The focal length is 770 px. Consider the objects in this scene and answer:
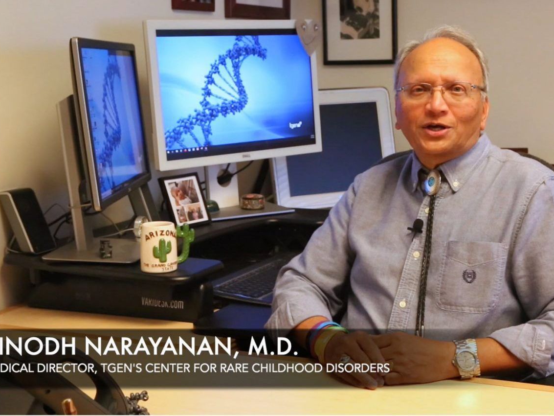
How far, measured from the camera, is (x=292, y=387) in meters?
1.31

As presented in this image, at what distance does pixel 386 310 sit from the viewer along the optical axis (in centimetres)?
156

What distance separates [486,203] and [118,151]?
0.89m

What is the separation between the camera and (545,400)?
1217 mm

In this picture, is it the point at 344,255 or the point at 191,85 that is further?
the point at 191,85

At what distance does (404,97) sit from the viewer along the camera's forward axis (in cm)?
157

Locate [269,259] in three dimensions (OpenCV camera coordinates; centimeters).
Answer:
(-2, 15, 219)

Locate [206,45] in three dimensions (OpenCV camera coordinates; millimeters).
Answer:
(-206, -472, 2263)

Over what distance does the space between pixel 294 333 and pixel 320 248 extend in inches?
8.8

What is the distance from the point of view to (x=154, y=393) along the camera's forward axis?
4.26 ft

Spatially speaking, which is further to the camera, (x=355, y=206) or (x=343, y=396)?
(x=355, y=206)

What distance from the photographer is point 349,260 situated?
5.50ft

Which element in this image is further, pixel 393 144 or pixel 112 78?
pixel 393 144

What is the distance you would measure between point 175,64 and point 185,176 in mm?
326

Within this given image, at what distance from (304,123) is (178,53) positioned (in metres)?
0.55

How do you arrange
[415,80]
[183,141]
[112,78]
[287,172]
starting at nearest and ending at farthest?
[415,80] → [112,78] → [183,141] → [287,172]

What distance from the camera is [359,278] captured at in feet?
5.31

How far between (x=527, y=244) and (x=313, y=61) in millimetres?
1302

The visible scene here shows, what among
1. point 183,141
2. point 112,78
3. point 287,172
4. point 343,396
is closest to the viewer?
point 343,396

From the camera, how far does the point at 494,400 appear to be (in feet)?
4.01

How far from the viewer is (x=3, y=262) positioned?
6.12ft

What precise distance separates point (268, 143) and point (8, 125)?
2.80 feet

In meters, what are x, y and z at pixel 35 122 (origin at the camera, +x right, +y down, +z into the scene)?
(-0.60, -0.21, 1.95)
